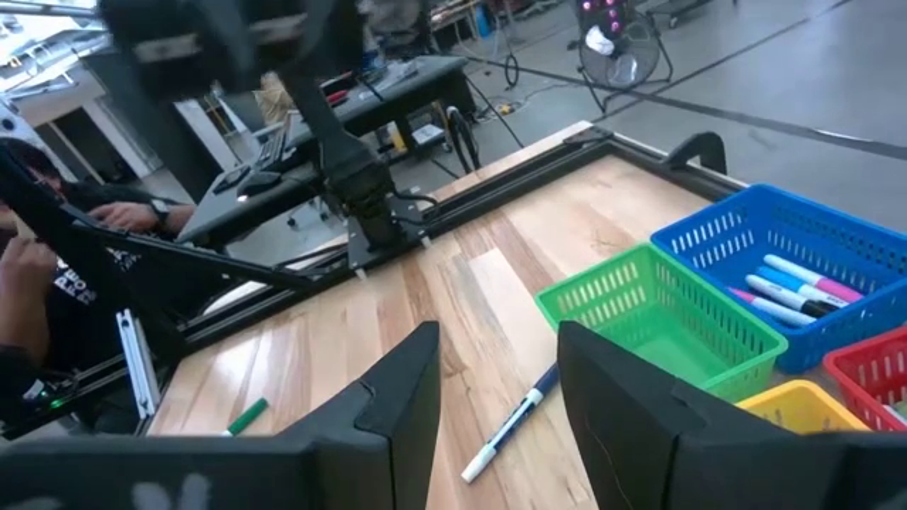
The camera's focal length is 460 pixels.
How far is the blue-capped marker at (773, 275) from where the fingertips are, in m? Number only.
0.366

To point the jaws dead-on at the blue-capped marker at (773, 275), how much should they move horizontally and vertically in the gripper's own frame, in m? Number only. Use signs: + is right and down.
[0.251, 0.091]

